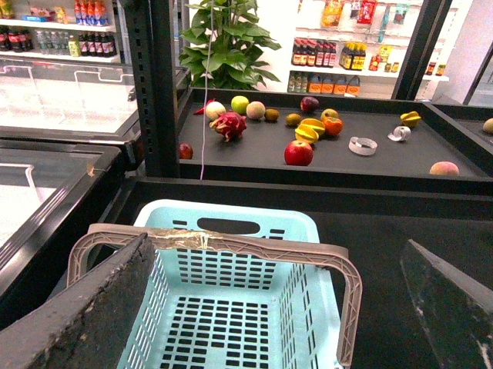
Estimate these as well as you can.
how far is the handle at x=246, y=247 away from the gripper tips
Answer in inches. -> 7.5 inches
how far is the empty basket at x=232, y=217 away from the gripper tips
Answer in inches. -> 17.1 inches
